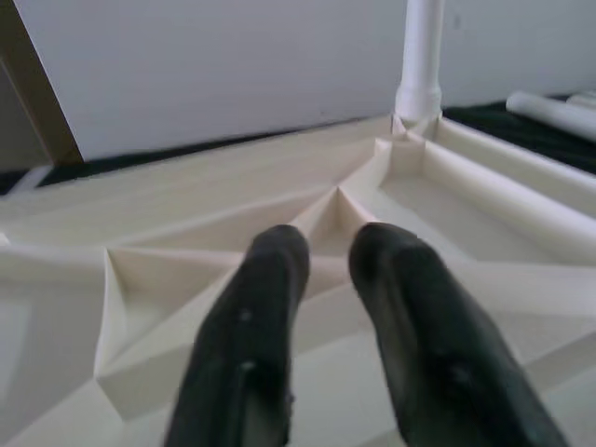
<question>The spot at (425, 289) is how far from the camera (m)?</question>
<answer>0.065 m</answer>
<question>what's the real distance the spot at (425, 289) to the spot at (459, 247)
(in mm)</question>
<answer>197 mm</answer>
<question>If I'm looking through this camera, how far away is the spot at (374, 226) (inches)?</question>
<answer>3.7 in</answer>
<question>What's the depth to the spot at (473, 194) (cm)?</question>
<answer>28.2 cm</answer>
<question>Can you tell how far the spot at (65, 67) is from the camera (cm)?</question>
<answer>41.5 cm</answer>
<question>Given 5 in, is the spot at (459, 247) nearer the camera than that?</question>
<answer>No</answer>
